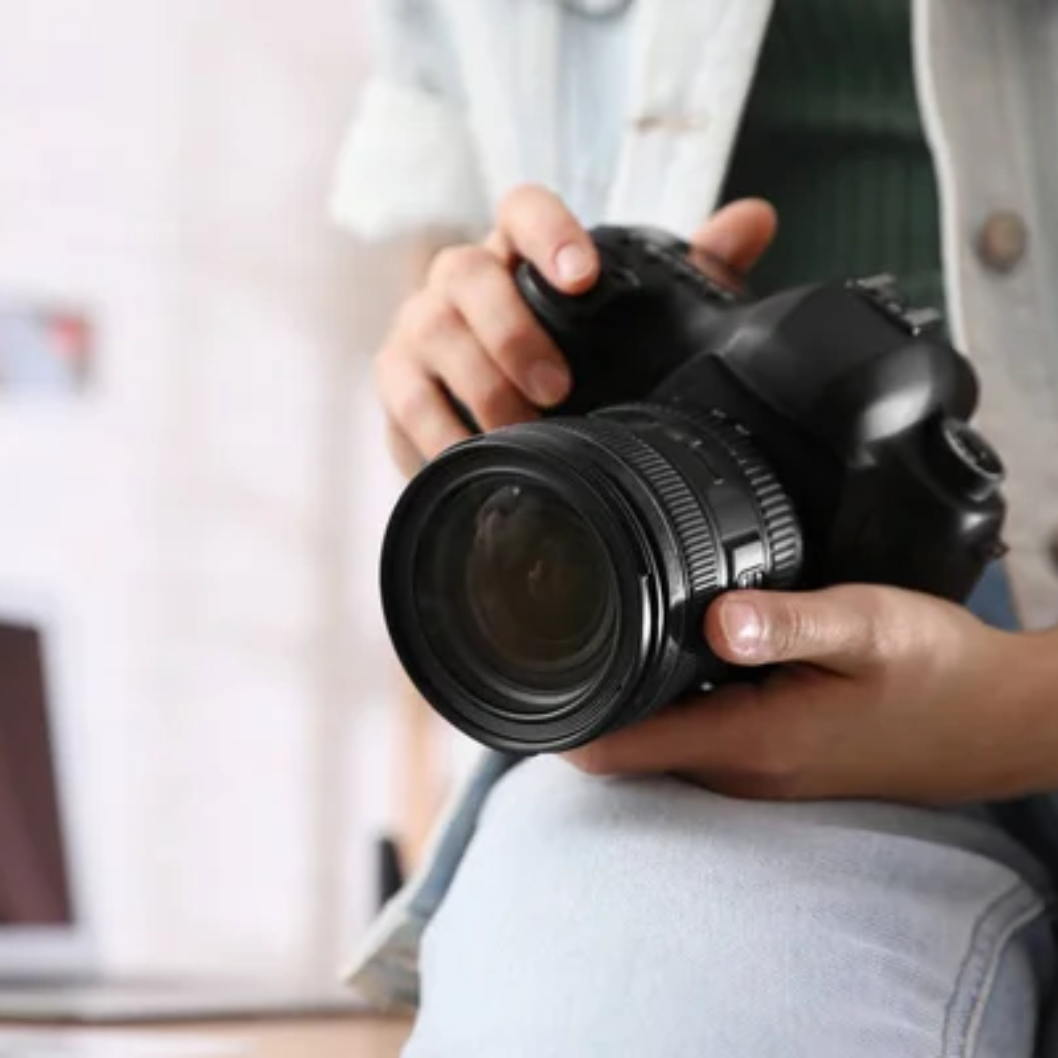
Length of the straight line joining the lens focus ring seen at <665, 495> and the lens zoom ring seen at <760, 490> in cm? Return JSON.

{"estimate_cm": 5.2}

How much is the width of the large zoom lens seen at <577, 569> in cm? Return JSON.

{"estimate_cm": 8.4}

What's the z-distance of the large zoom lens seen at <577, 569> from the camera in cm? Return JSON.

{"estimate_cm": 80.4}

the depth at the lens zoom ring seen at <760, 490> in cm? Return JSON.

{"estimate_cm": 82.2}

